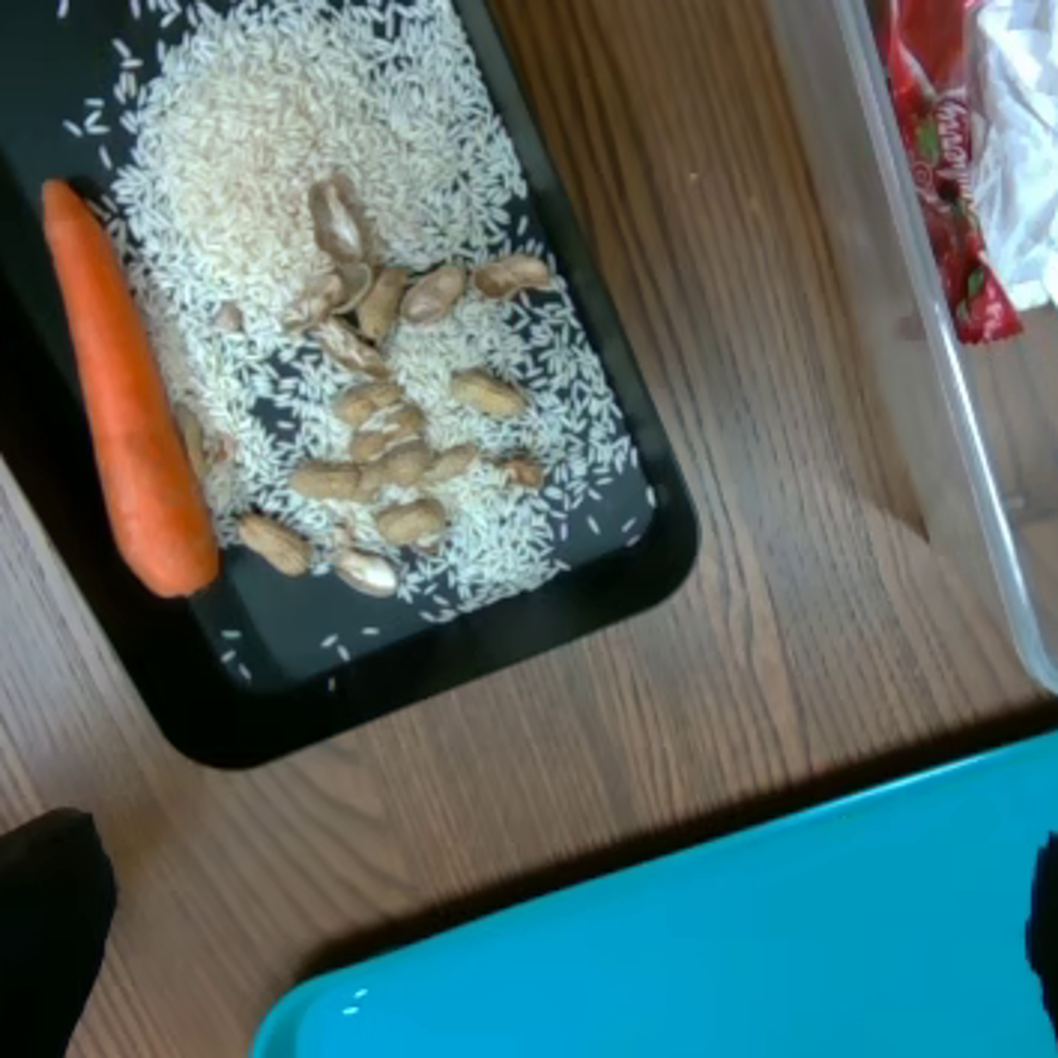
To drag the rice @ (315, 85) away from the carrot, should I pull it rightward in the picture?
yes
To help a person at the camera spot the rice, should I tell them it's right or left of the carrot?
right
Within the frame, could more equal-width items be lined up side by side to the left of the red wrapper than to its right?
yes
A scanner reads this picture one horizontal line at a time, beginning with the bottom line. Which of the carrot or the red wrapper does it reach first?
the carrot
